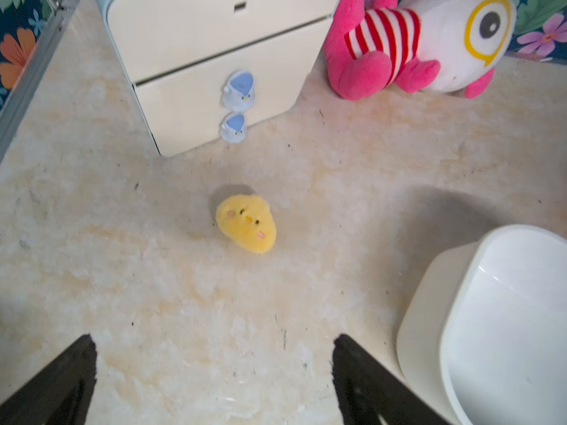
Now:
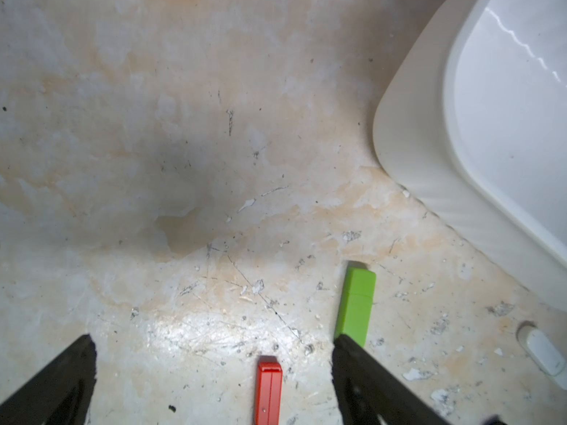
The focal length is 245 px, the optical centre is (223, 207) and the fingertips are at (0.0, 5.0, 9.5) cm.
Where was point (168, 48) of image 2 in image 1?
[241, 283]
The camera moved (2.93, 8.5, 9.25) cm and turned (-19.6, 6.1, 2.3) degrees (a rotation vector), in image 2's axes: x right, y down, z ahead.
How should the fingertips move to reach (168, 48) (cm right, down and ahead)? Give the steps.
Match in image 1: (241, 283)
Lens distortion: small, but non-square pixels can throw off triangulation
Depth: about 16.5 cm
Right of the camera: about -3.7 cm
Down from the camera: about -10.0 cm
From the fingertips = (right, down, depth) - fingertips = (-3.7, -10.0, 16.5) - (0.0, 5.0, 9.5) = (-3.7, -15.0, 7.0) cm
Is that point where the fingertips would close? no
